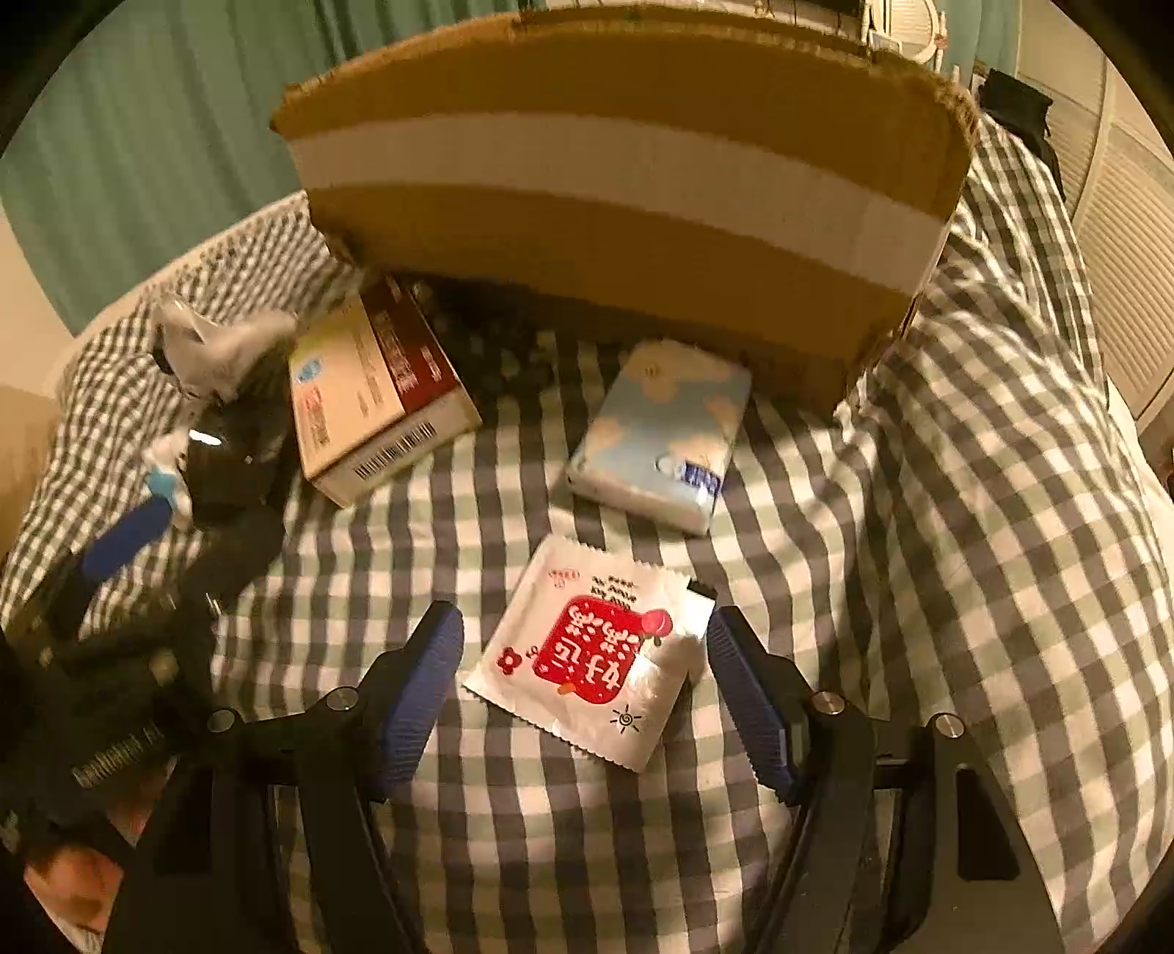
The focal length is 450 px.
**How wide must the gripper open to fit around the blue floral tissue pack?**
I'd put it at 5 centimetres.

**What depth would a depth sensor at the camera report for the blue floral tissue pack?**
It's about 16 centimetres away.

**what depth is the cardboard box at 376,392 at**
It's 17 centimetres away.

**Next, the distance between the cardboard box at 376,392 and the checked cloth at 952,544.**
~21 centimetres

